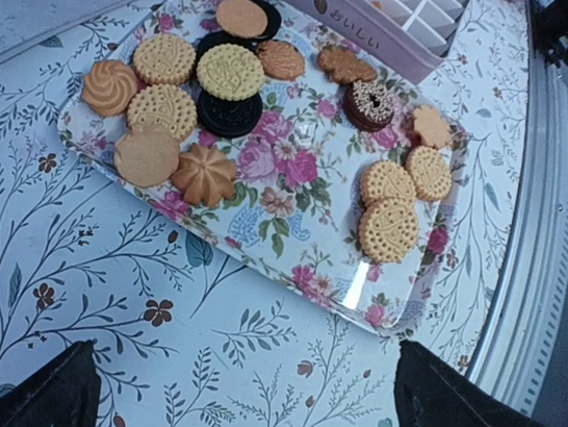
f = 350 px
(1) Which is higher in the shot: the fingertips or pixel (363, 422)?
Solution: The fingertips are higher in the shot.
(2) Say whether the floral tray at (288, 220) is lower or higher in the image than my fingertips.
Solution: In the image, the floral tray at (288, 220) appears higher than the fingertips.
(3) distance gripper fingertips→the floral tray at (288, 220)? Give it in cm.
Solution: That's about 15.3 centimeters.
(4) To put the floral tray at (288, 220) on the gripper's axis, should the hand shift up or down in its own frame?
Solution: Move down.
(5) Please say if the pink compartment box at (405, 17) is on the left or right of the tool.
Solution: Right, that's it.
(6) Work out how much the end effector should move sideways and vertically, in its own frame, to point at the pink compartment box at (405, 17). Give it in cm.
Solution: You'd move 14.4 centimeters right and 10.8 centimeters up.
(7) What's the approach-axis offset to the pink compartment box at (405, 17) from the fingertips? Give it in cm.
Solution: 25.5 centimeters from the fingertips.
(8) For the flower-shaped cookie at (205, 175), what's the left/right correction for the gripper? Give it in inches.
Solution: 1.0 inches left, roughly.
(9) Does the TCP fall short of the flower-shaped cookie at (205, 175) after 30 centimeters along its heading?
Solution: No
